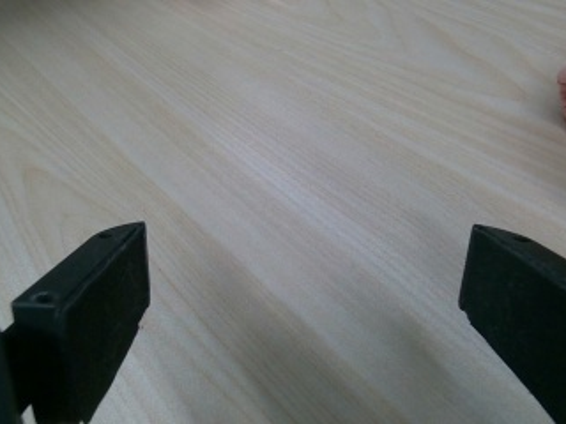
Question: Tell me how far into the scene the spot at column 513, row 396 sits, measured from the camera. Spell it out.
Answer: eleven centimetres

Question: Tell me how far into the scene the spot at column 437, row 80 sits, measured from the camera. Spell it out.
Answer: seventeen centimetres

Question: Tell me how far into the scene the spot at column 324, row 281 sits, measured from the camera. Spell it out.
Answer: thirteen centimetres

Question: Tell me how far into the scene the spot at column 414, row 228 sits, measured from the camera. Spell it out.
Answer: fourteen centimetres

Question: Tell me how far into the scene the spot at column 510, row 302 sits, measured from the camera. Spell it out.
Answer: eight centimetres

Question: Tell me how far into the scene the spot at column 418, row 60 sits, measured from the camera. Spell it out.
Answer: eighteen centimetres

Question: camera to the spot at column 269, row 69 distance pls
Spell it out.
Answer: nineteen centimetres

